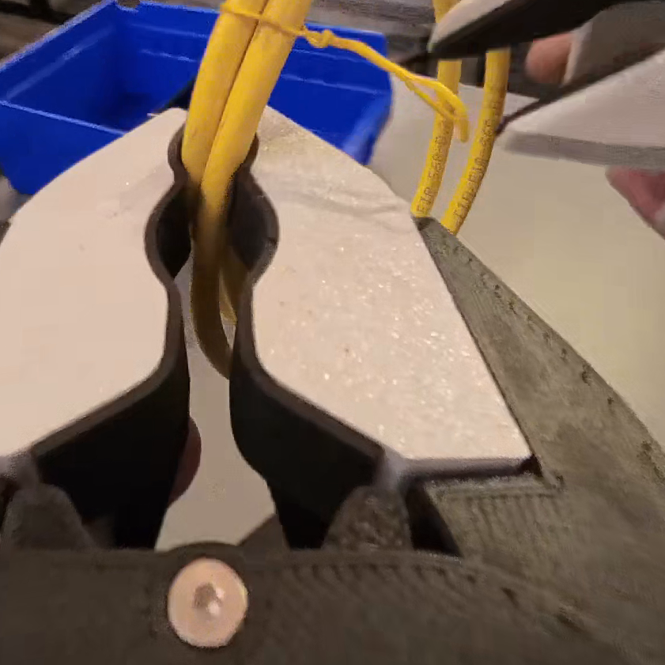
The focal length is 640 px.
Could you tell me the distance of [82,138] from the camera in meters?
0.41

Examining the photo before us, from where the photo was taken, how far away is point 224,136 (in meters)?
0.10

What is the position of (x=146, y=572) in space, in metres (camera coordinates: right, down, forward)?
(-0.016, 0.018, 0.056)

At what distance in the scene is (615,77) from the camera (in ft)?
0.31

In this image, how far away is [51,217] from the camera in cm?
8.6

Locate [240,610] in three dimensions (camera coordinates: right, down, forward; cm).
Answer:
(-0.8, 2.0, 5.6)

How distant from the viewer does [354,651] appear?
5.5cm

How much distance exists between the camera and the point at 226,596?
0.06m

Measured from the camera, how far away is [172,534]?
345mm

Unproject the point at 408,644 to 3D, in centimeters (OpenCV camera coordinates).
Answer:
(0.4, 2.1, 5.6)

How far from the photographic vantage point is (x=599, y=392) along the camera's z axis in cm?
8.0

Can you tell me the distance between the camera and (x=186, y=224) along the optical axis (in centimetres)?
10.1
